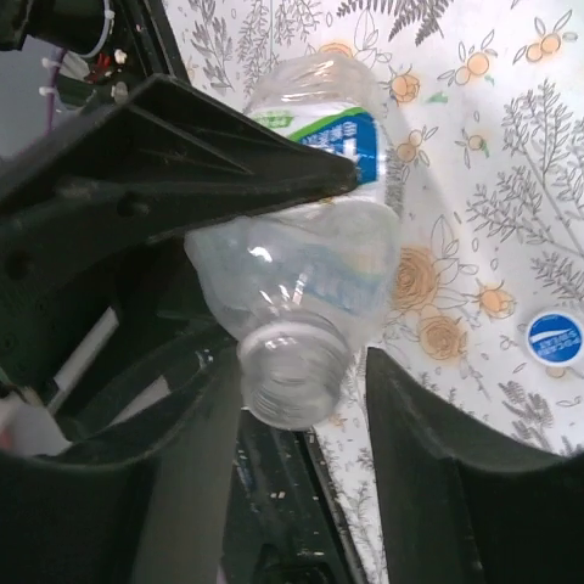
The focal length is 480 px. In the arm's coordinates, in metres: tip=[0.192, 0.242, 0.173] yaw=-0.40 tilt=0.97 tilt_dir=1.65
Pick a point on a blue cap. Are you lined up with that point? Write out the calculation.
Blue cap: pixel (556, 335)
Where the gripper would land if lowered vertically: (305, 358)
Offset right in the image ≈ 0.054 m
Offset up in the image ≈ -0.004 m
Image right, in the arm's axes = (cos(yaw), sin(yaw)) = (cos(-0.40), sin(-0.40)) = (0.921, -0.389)
Image up, in the arm's axes = (-sin(yaw), cos(yaw)) = (0.389, 0.921)
Move = offset right · image right + offset up · image up = 0.054 · (0.921, -0.389) + (-0.004) · (0.389, 0.921) = (0.048, -0.025) m
Target = tip + move = (0.192, 0.242) + (0.048, -0.025) = (0.240, 0.217) m
Length of the move = √(0.048² + (-0.025)²) = 0.054 m
Lined up (within 0.02 m)? 0.054 ≥ 0.02, so no
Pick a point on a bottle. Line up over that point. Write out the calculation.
Bottle: pixel (297, 280)
Where the gripper would land if lowered vertically: (305, 358)
Offset right in the image ≈ 0.004 m
Offset up in the image ≈ 0.024 m
Image right, in the arm's axes = (cos(yaw), sin(yaw)) = (cos(-0.40), sin(-0.40)) = (0.921, -0.389)
Image up, in the arm's axes = (-sin(yaw), cos(yaw)) = (0.389, 0.921)
Move = offset right · image right + offset up · image up = 0.004 · (0.921, -0.389) + 0.024 · (0.389, 0.921) = (0.013, 0.021) m
Target = tip + move = (0.192, 0.242) + (0.013, 0.021) = (0.205, 0.263) m
Length of the move = √(0.013² + 0.021²) = 0.025 m
Lined up already (within 0.02 m)? 0.025 ≥ 0.02, so no
